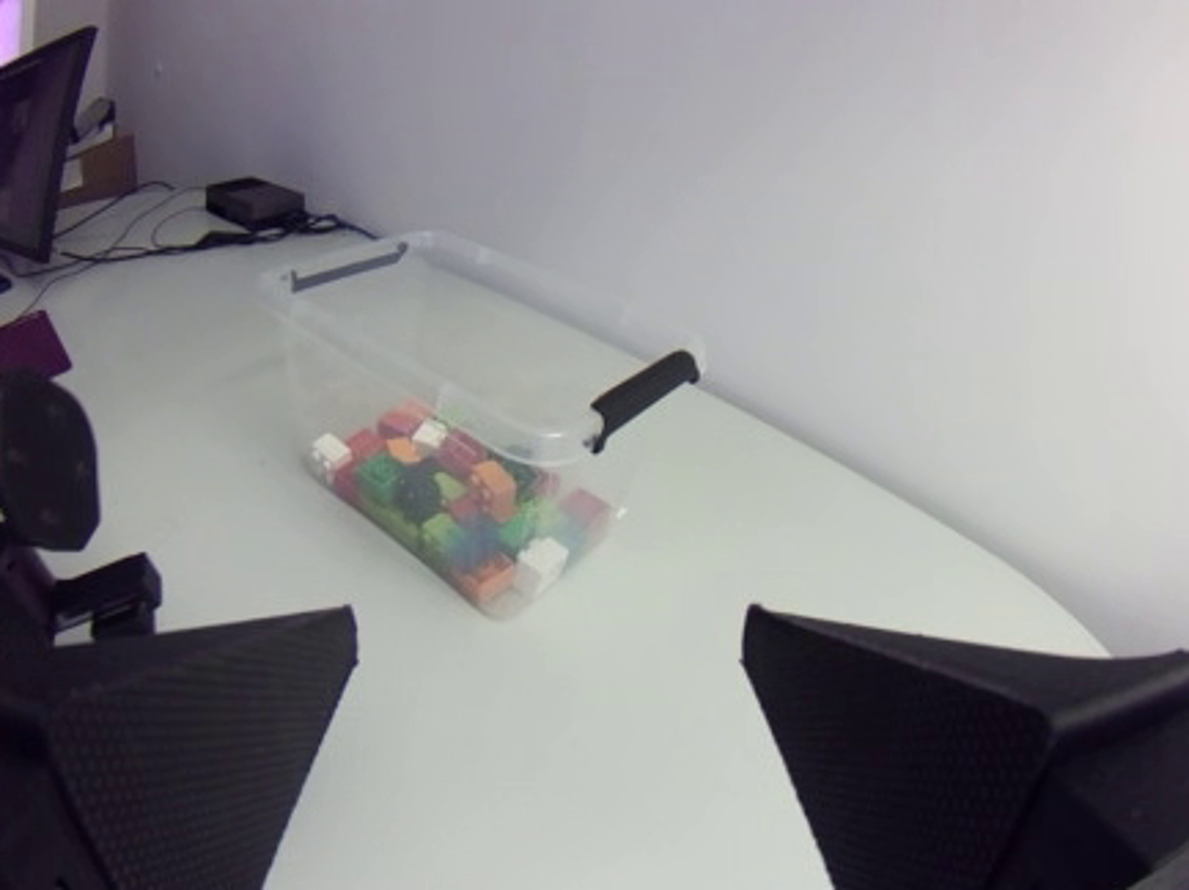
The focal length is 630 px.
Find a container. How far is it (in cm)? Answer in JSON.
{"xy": [492, 476], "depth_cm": 34.4}
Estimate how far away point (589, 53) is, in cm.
64.5
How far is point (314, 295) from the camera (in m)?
0.450
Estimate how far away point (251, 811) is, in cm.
6.4
